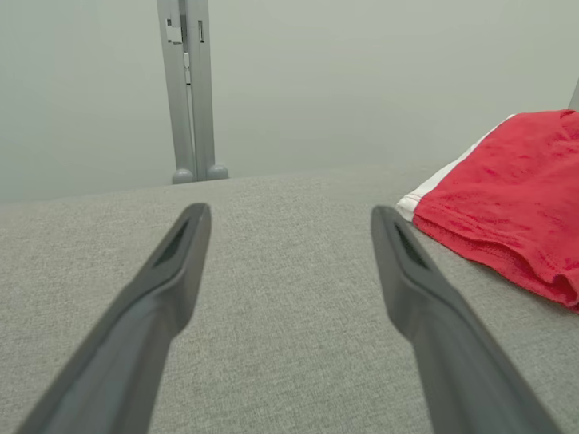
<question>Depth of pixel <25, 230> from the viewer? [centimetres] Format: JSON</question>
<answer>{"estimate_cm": 33.0}</answer>
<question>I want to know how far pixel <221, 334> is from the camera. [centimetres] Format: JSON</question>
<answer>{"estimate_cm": 23.9}</answer>
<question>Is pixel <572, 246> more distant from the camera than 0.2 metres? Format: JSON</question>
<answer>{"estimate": true}</answer>
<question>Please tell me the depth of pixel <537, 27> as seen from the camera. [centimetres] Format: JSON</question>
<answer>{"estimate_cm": 85.7}</answer>
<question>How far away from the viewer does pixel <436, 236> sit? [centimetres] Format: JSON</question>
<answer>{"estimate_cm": 33.2}</answer>
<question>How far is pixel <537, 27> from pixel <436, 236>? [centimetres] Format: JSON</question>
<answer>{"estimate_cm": 81.5}</answer>
